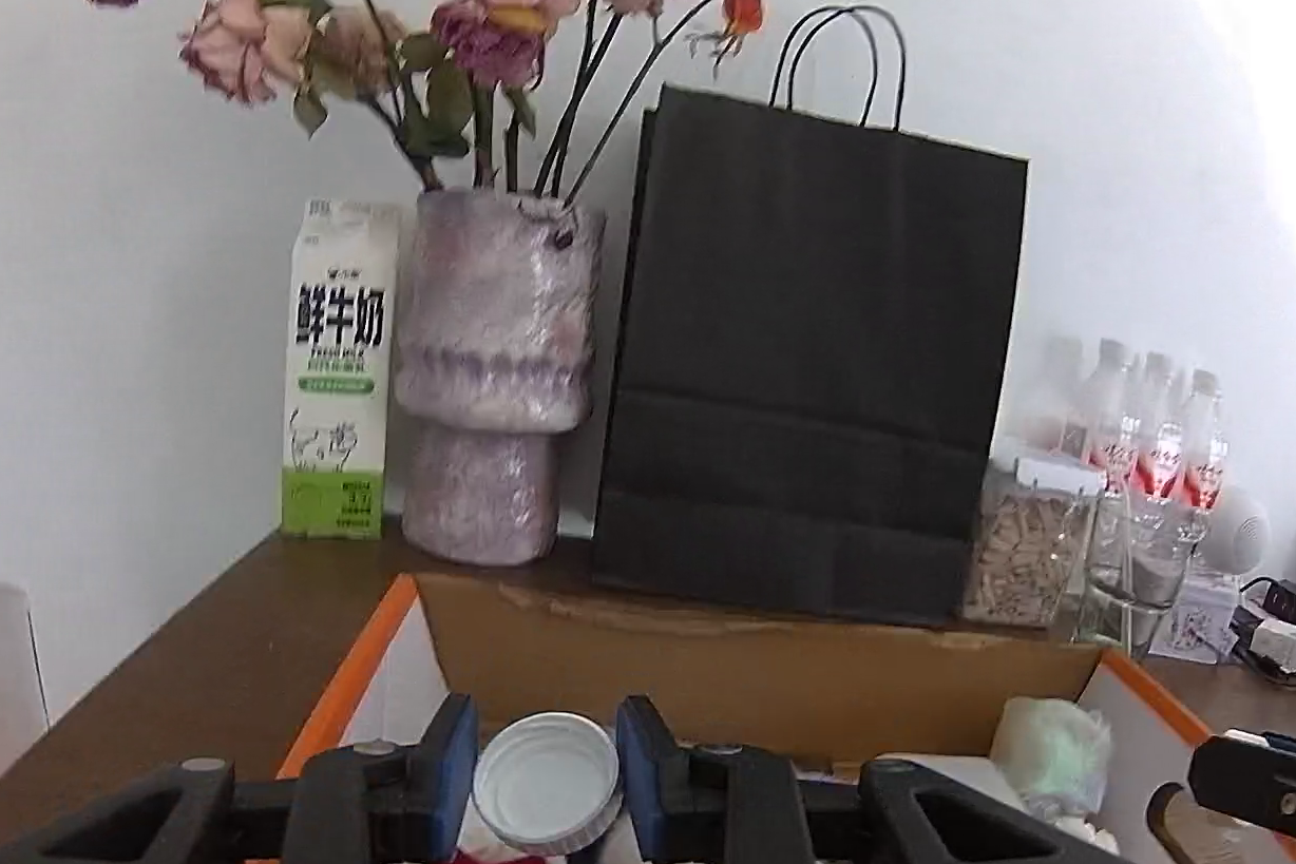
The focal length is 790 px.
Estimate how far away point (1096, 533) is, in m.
0.480
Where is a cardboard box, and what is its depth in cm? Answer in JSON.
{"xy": [799, 688], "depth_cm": 32.1}
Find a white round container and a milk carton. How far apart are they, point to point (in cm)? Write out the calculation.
White round container: pixel (547, 783), depth ~ 13.1 cm
Milk carton: pixel (347, 245), depth ~ 49.5 cm
Difference in the image plane ~ 26.6 cm
Depth difference = 49.5 - 13.1 = 36.4 cm
Total distance = sqrt(difference in the image plane**2 + depth difference**2) = sqrt(26.6**2 + 36.4**2) = 45.1 cm
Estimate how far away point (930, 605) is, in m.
0.505
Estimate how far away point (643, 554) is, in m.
0.513
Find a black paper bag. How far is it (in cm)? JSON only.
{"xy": [817, 302], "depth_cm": 46.8}
